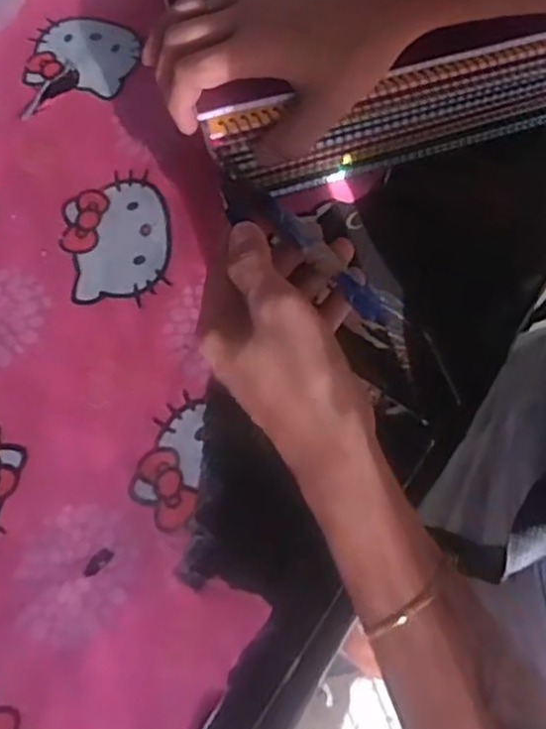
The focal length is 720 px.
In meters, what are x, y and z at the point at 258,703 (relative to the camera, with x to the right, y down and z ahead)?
(-0.006, 0.163, 0.440)

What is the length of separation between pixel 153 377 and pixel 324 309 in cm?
12.2

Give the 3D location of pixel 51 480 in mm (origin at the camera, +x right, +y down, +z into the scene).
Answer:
(-128, 57, 461)

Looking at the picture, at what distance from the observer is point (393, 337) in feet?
1.56

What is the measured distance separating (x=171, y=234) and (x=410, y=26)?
0.22 metres

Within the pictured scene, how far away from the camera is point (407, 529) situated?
0.34 meters

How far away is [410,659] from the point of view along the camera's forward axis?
0.33 m

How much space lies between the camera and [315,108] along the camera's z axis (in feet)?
1.21

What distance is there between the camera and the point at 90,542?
0.45m

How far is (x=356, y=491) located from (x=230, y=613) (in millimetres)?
151

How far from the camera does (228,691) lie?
1.438 feet

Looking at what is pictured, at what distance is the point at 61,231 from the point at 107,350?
0.09 meters

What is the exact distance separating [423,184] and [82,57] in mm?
280

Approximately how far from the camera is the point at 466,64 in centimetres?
39.1

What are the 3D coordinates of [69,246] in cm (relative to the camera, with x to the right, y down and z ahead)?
(-13.7, -8.5, 49.0)

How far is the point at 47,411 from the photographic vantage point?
1.535ft

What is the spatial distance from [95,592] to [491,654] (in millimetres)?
218

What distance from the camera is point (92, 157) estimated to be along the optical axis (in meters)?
0.50
